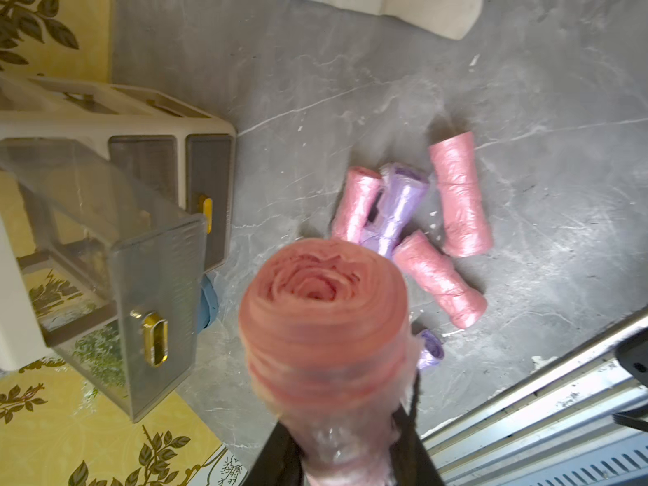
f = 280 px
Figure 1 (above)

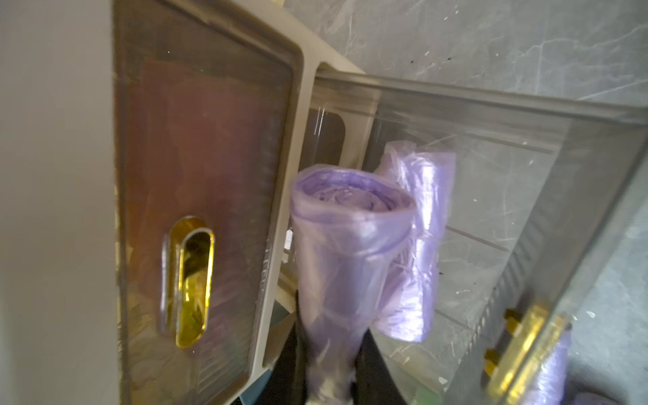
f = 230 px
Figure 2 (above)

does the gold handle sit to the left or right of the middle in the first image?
left
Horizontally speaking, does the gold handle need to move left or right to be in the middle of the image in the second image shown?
right
